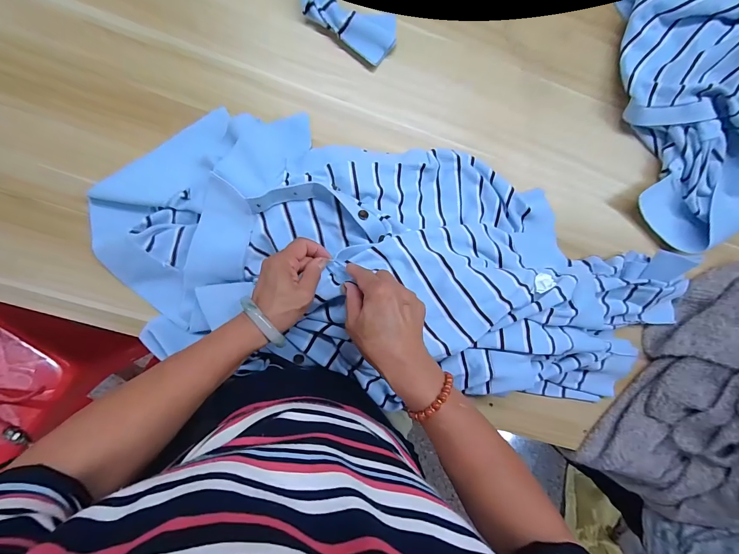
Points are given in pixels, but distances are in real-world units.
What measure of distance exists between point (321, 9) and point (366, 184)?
240 mm

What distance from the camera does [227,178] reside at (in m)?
0.429

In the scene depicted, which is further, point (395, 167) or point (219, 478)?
point (395, 167)

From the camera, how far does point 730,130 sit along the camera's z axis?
502mm

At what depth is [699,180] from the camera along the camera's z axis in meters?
0.511

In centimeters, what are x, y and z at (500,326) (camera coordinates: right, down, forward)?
(16.6, 6.3, 42.8)

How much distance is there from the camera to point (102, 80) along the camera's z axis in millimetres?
499

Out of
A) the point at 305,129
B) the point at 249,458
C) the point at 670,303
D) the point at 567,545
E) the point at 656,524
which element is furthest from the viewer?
the point at 656,524

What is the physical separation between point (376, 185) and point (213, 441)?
0.344 metres

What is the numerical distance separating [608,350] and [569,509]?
1.268 m

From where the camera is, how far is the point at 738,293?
530mm

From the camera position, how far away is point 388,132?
0.491 meters

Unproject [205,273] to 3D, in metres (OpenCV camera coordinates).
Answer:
(-0.228, -0.005, 0.468)

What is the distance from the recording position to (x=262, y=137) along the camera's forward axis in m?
0.437

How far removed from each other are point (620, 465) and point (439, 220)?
52.0cm

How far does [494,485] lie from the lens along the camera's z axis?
0.295 meters

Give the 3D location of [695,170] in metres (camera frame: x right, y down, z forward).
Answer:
(0.488, -0.160, 0.505)

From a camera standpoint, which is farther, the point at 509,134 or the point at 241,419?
the point at 509,134

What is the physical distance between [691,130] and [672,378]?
1.235 ft

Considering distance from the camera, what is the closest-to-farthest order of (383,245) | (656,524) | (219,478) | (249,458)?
(219,478) < (249,458) < (383,245) < (656,524)

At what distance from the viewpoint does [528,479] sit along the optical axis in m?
0.310

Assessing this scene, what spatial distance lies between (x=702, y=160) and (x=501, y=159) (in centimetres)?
29.0

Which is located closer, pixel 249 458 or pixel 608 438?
pixel 249 458
